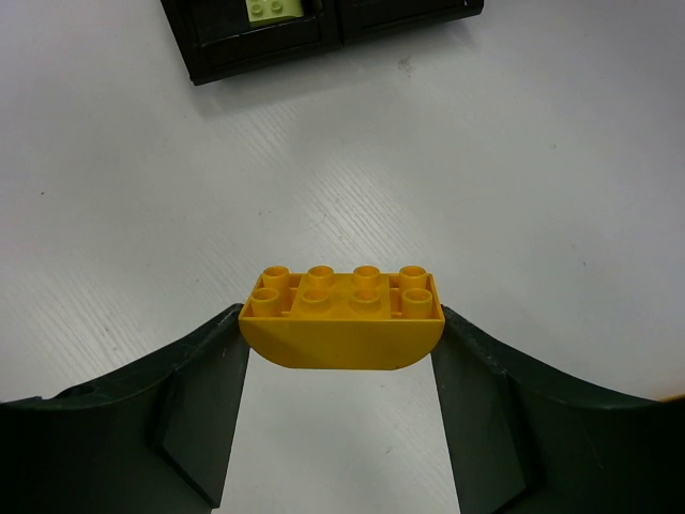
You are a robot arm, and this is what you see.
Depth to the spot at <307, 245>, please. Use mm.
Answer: Roughly 319mm from the viewpoint.
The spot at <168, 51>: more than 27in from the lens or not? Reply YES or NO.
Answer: NO.
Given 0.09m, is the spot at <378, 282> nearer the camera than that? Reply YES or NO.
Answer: NO.
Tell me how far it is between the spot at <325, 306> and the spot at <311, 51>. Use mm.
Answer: My estimate is 267mm.
